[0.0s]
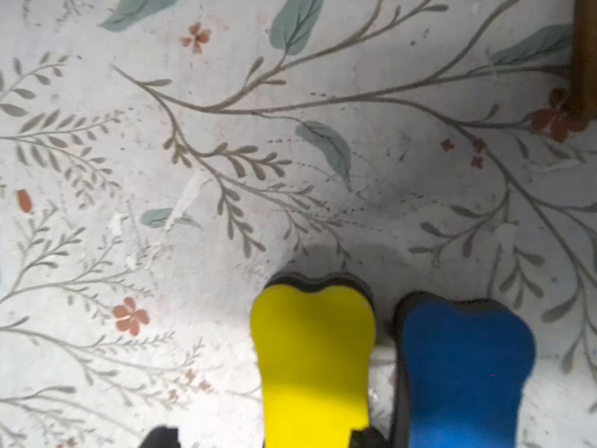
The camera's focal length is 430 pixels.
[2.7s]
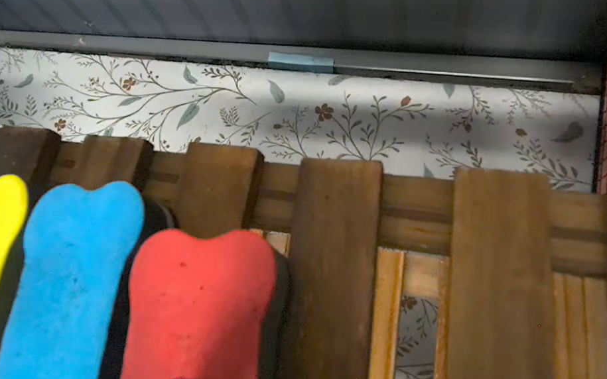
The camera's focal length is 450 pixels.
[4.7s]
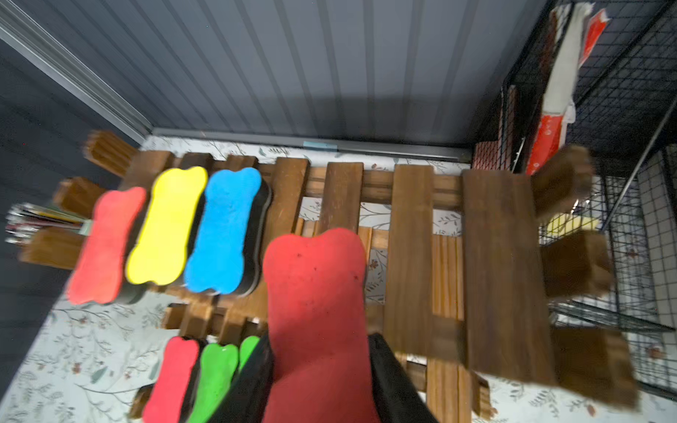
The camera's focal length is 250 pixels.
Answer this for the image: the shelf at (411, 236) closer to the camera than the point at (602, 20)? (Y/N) Y
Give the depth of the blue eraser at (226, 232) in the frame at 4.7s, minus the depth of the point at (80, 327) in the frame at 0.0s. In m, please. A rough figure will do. -0.03 m
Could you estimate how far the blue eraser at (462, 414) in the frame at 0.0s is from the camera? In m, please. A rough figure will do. 0.13 m
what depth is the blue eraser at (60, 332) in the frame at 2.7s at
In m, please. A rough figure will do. 0.11 m
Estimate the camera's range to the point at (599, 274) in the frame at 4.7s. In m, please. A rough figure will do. 0.10 m
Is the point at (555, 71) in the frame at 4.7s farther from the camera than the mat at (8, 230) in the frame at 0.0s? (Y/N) Y
